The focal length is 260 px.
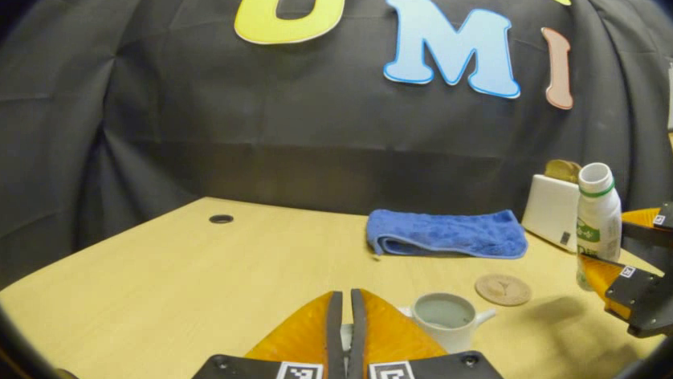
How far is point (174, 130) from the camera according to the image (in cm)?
59.8

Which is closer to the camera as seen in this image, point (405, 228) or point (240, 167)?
point (405, 228)

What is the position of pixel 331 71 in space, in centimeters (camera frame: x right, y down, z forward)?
(-1.4, -33.0, 56.8)

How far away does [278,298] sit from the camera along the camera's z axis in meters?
0.285

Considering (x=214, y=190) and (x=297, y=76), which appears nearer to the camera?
(x=297, y=76)

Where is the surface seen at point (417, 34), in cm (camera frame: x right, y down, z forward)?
(20.9, -45.7, 52.2)

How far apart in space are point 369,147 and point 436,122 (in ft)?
0.597

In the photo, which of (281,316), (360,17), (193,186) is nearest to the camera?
(281,316)

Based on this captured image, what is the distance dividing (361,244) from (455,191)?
0.313 m

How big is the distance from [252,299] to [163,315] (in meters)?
0.115

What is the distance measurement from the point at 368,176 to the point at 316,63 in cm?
35.3

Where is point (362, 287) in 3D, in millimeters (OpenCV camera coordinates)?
(35, 154, 328)

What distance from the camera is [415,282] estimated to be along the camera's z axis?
34.2 centimetres

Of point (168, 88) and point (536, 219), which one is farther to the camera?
point (168, 88)

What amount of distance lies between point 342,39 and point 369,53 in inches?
3.32

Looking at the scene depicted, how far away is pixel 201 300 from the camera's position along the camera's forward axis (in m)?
0.250

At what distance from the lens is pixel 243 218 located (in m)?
0.572

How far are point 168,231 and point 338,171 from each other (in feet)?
1.392

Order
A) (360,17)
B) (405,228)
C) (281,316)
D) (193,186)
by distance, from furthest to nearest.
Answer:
(193,186) > (360,17) > (405,228) > (281,316)

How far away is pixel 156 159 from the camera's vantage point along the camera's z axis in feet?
2.047

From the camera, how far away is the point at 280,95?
587 millimetres

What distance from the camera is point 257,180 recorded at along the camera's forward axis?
2.142 ft

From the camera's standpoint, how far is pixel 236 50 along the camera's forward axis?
54.8cm
